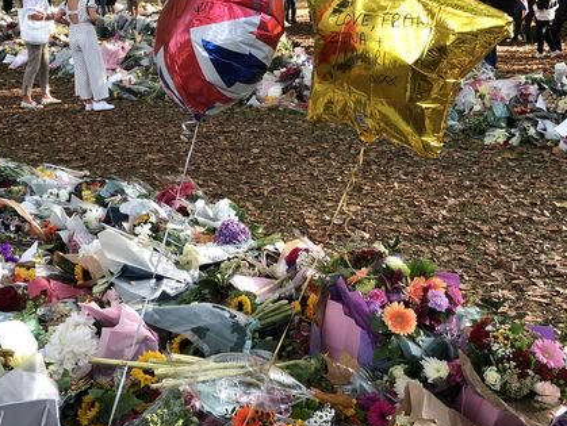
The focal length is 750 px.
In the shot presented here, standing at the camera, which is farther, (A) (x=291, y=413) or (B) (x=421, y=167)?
(B) (x=421, y=167)

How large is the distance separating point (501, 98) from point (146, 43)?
6226 millimetres

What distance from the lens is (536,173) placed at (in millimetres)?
7135

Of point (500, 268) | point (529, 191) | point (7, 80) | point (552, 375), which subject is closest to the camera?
point (552, 375)

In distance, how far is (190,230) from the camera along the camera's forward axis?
16.4ft

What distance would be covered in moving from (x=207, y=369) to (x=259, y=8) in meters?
1.85

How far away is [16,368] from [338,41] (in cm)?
208

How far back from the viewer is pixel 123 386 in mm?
3192

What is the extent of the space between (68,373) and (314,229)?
112 inches

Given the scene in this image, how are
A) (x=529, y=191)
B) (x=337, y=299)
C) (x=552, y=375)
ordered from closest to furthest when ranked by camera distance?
(x=552, y=375), (x=337, y=299), (x=529, y=191)

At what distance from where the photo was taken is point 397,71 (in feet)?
10.9

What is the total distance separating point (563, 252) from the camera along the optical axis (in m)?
5.48

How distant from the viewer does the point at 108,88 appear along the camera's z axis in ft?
32.0

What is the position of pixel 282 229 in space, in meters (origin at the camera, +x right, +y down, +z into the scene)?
(-0.01, 0.12, 5.80)

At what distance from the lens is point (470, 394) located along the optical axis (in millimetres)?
3199

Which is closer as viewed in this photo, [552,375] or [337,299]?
[552,375]

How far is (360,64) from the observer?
3.45 m

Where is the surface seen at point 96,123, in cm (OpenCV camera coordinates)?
(-219, -105, 861)

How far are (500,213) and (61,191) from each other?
11.4 feet

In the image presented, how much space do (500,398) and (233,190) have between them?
392cm

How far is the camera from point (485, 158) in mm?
7553

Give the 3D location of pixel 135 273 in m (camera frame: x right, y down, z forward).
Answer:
(-0.82, 0.34, 4.10)
